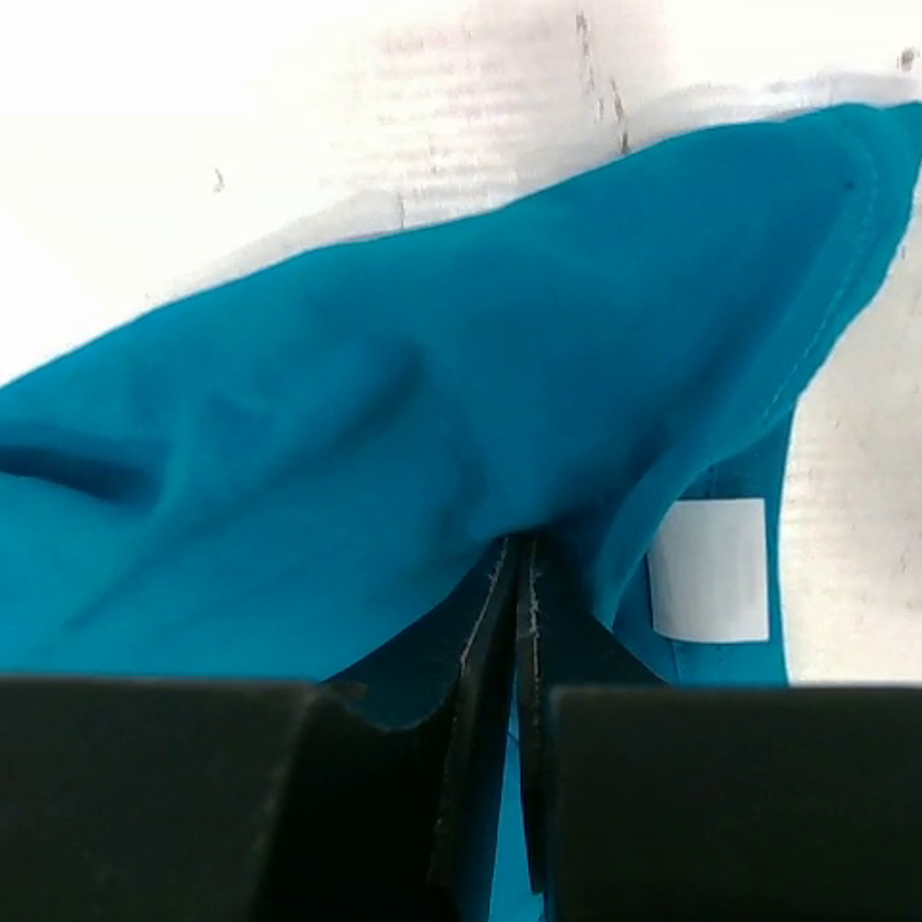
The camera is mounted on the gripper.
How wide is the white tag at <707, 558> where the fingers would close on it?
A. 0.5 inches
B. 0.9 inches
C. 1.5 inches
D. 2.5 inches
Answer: B
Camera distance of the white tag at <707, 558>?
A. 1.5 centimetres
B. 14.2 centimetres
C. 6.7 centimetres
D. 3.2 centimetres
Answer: B
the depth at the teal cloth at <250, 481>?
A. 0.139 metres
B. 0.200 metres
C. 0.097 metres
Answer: A
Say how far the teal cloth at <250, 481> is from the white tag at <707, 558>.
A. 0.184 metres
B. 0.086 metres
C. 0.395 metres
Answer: B
